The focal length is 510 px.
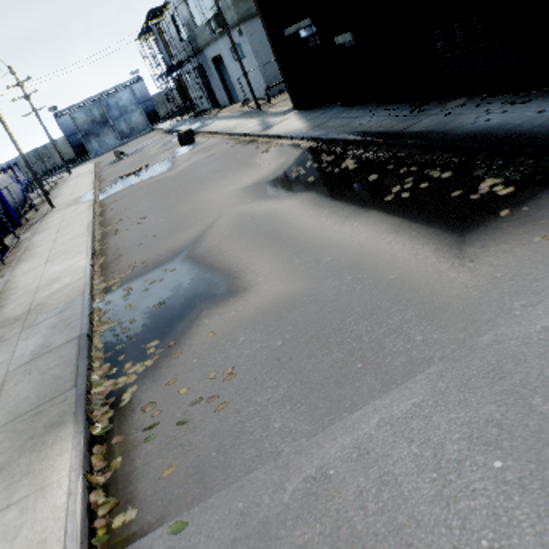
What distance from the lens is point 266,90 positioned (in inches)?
1165

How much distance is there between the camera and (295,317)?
6.75m

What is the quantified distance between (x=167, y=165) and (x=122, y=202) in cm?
545

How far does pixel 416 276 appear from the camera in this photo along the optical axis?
21.3ft

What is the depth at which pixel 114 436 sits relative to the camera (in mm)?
5921

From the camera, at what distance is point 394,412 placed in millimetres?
4586

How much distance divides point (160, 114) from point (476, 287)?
208 ft

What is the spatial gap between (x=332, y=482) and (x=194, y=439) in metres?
1.72

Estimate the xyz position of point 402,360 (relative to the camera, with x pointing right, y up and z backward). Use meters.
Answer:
(1.25, -0.85, -5.15)

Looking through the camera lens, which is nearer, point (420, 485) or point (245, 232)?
point (420, 485)

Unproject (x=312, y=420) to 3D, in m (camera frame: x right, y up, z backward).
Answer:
(0.35, -1.36, -4.89)

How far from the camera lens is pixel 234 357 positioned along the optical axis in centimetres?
644

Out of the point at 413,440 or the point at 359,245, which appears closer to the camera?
the point at 413,440

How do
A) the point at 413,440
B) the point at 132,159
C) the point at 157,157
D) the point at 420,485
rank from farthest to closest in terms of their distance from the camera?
1. the point at 132,159
2. the point at 157,157
3. the point at 413,440
4. the point at 420,485

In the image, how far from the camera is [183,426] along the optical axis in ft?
18.3

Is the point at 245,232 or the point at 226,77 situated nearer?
the point at 245,232

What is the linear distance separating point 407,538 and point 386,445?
0.85 metres

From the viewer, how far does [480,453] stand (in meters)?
3.89

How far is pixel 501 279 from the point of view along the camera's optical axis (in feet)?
18.8

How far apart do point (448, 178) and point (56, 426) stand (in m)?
7.24

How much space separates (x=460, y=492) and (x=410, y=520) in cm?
40

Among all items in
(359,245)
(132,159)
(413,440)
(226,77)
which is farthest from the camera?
(226,77)

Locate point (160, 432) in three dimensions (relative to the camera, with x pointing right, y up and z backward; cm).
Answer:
(-126, -173, -563)
